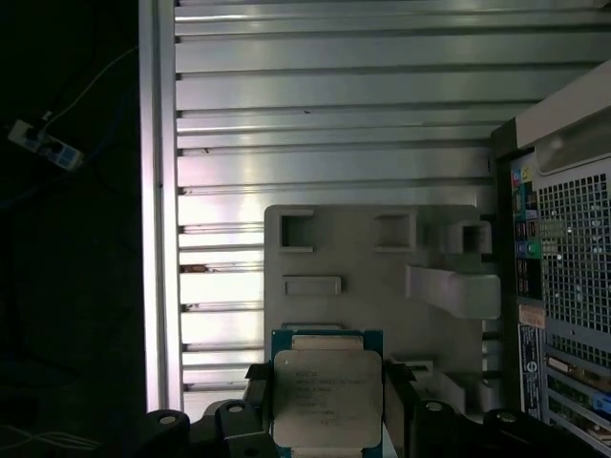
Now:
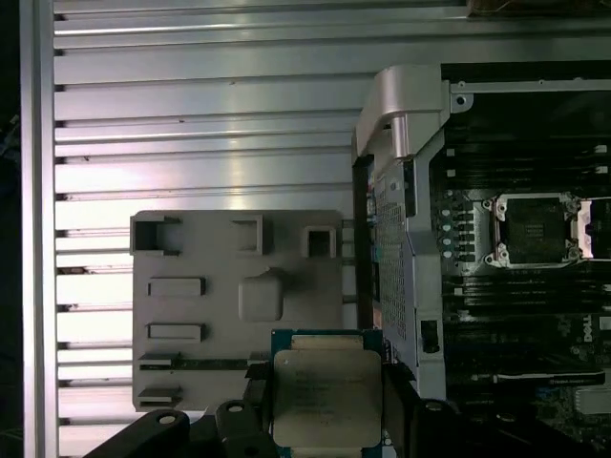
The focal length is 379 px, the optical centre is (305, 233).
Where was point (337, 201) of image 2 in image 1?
[472, 196]
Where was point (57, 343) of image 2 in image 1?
[182, 344]
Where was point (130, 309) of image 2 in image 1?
[260, 309]
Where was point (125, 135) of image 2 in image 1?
[251, 127]
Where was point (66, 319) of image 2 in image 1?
[189, 319]
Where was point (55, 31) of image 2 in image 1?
[176, 18]
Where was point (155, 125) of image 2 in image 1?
[282, 116]
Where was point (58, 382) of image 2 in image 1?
[183, 385]
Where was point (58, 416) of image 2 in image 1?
hidden
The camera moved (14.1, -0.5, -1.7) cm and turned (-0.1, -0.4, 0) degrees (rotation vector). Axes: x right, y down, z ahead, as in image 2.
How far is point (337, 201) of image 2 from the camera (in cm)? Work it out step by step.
Match in image 1: (472, 196)
Lens distortion: small
Without the rotation = (472, 196) rotated by (0.1, 0.4, 0) degrees = (475, 195)
Parallax in x = 475 - 337 = 138 px
Pixels from centre = 475 - 305 = 170 px
Depth = (focal length * move right - pixels from centre * move ahead) / parallax = (379 * 14.1 - 170 * (-1.7)) / 138 = (5343.9 - (-289)) / 138 = 5632.9 / 138 = 40.8 cm
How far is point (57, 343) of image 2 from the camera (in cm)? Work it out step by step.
Match in image 1: (182, 344)
Lens distortion: small
Without the rotation = (182, 344) rotated by (0.1, 0.4, 0) degrees = (185, 343)
Parallax in x = 185 - 57 = 128 px
Pixels from centre = 185 - 305 = -120 px
Depth = (focal length * move right - pixels from centre * move ahead) / parallax = (379 * 14.1 - (-120) * (-1.7)) / 128 = (5343.9 - 204) / 128 = 5139.9 / 128 = 40.2 cm
